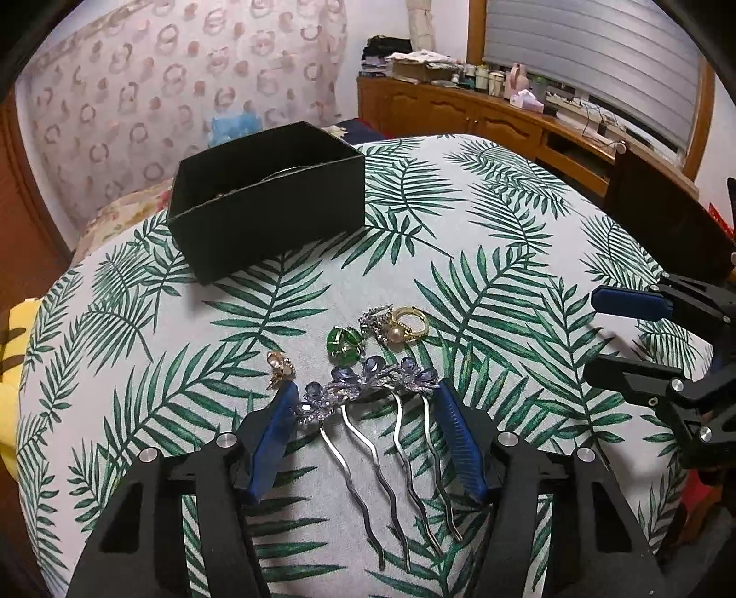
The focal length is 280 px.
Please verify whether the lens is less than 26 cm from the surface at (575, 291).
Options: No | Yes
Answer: Yes
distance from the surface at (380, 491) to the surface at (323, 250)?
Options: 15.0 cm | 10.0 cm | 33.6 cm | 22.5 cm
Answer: 15.0 cm
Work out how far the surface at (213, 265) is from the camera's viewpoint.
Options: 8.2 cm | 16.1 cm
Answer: 16.1 cm
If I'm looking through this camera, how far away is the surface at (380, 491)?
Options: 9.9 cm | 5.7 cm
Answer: 9.9 cm
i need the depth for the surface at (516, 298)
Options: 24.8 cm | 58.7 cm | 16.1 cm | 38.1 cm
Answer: 16.1 cm
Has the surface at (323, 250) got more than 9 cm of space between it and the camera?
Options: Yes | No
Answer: Yes
